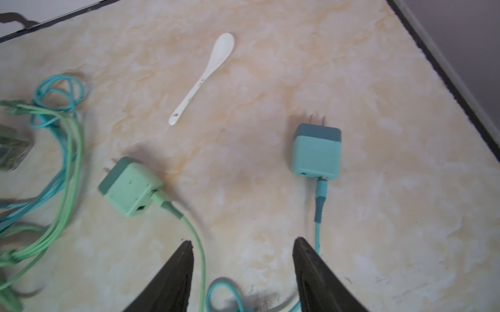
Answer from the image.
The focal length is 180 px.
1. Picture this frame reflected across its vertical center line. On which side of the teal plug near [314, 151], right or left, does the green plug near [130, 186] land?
Right.
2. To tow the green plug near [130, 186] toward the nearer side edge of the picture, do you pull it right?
No.
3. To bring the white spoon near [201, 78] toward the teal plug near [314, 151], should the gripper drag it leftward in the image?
No.
